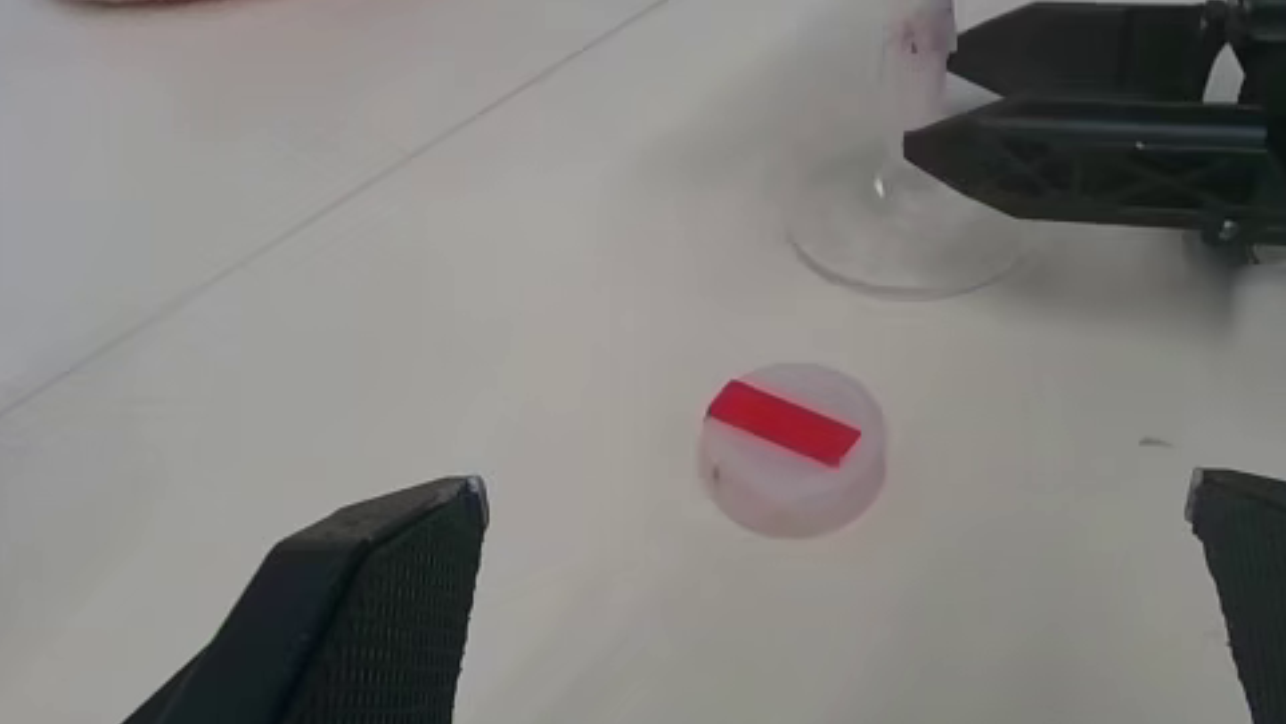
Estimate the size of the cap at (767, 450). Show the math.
Real size ≈ 3.7 cm
Opposite edges: (699, 450), (886, 450)
Size in the image = 886 − 699 = 187 px
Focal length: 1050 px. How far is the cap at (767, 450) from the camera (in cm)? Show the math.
Distance = focal length × real size / size in the image = 1050 × 3.7 / 187 = 20.8 cm
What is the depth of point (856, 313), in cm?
25.0
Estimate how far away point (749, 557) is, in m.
0.20
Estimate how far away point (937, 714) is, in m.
0.18
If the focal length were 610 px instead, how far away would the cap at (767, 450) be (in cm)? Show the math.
Distance = focal length × real size / size in the image = 610 × 3.7 / 187 = 12.1 cm
